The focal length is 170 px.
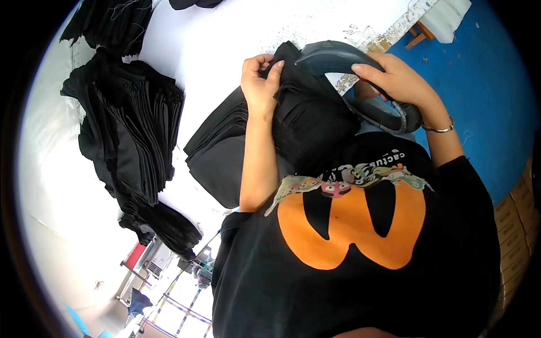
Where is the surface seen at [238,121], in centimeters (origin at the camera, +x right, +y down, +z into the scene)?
(-10.2, -10.9, 37.4)

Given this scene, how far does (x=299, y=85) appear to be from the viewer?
0.286 metres

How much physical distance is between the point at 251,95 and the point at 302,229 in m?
0.242

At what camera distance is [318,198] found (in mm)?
173

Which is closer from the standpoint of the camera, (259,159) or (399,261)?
(399,261)

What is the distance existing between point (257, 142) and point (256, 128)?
2.6 cm

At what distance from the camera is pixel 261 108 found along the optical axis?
292mm

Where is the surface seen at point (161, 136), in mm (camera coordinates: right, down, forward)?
(-396, -107, 456)

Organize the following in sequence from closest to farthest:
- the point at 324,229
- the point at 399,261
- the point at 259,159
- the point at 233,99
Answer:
1. the point at 399,261
2. the point at 324,229
3. the point at 259,159
4. the point at 233,99

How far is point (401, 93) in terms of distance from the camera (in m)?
0.186

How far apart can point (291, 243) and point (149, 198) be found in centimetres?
68.1

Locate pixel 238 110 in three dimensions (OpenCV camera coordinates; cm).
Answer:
(-10.0, -13.1, 36.0)

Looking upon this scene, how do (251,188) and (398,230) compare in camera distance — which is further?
(251,188)

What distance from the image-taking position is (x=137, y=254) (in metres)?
2.425

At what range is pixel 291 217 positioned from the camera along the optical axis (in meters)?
0.169

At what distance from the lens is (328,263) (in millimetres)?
142

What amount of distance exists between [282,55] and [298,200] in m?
0.262

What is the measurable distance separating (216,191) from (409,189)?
21.80 inches

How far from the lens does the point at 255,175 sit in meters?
0.326

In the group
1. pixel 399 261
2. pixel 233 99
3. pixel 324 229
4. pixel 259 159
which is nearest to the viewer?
pixel 399 261

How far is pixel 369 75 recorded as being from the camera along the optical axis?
0.201 m

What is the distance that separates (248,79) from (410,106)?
0.950 feet

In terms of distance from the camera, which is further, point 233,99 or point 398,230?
point 233,99
